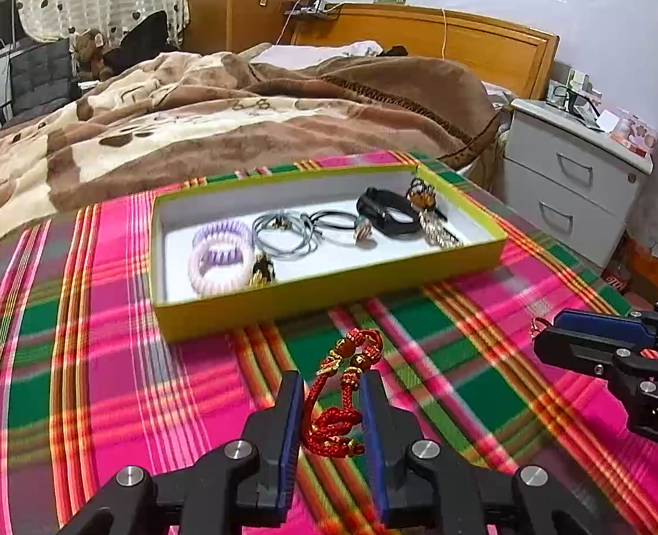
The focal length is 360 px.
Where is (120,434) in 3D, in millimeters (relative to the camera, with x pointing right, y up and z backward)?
(-114, -89, -155)

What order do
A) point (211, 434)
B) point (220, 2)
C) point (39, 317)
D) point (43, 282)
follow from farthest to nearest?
point (220, 2) > point (43, 282) > point (39, 317) > point (211, 434)

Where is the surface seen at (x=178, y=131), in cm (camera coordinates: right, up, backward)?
(-32.0, 29.2, -67.5)

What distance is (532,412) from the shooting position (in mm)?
182

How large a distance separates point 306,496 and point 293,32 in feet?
7.388

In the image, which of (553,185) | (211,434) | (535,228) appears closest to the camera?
(211,434)

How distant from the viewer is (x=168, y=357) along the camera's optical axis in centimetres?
20.1

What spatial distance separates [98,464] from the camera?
0.450ft

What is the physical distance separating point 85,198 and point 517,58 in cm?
134.7

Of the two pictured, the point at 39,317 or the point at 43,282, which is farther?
the point at 43,282

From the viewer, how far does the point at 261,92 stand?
1.064 meters

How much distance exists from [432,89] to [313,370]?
0.883 metres

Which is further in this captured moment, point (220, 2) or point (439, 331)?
point (220, 2)

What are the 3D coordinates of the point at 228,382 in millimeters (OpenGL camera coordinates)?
(-58, -65, -191)

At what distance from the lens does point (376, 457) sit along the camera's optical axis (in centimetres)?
7.7

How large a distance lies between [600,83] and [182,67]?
1515mm

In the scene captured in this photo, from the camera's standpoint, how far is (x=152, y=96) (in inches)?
36.77

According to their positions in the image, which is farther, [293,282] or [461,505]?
[293,282]

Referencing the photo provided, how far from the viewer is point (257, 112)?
0.866 meters

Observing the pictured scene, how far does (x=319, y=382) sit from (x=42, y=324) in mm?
230

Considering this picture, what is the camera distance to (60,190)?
48.9cm

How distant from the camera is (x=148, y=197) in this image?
0.359 metres

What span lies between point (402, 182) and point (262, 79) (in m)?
1.099
